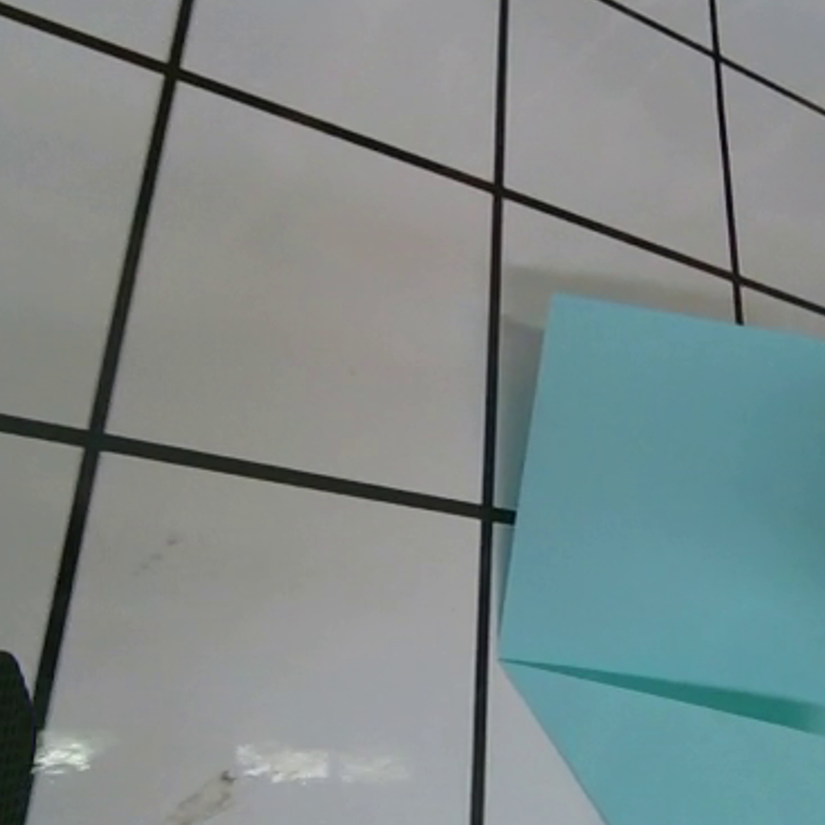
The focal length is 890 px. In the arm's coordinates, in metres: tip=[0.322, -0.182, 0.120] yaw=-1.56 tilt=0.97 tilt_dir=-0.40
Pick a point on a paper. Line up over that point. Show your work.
Paper: pixel (700, 502)
Spot straight below the gripper: (178, 715)
Offset right in the image ≈ 0.128 m
Offset up in the image ≈ 0.057 m
Image right, in the arm's axes = (cos(yaw), sin(yaw)) = (cos(-1.56), sin(-1.56)) = (0.011, -1.000)
Image up, in the arm's axes = (-sin(yaw), cos(yaw)) = (1.000, 0.011)
Move = offset right × image right + offset up × image up = 0.128 × (0.011, -1.000) + 0.057 × (1.000, 0.011) = (0.058, -0.127) m
Target = tip + move = (0.322, -0.182) + (0.058, -0.127) = (0.380, -0.309) m
Distance to move = √(0.058² + (-0.127)²) = 0.140 m
Lined up before the move (within 0.02 m)? 0.140 ≥ 0.02, so no
